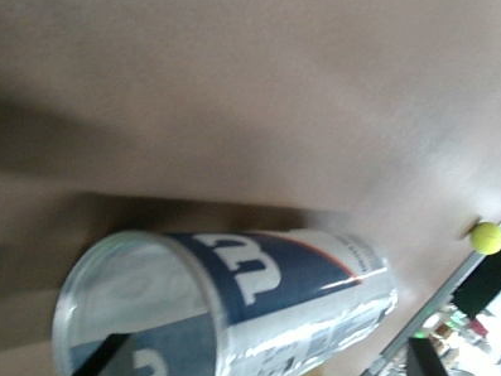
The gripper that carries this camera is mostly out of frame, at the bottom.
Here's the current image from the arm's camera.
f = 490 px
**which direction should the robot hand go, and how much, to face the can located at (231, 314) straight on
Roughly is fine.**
1 cm to the left, 2 cm up

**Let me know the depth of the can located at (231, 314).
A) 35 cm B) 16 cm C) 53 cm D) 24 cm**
B)

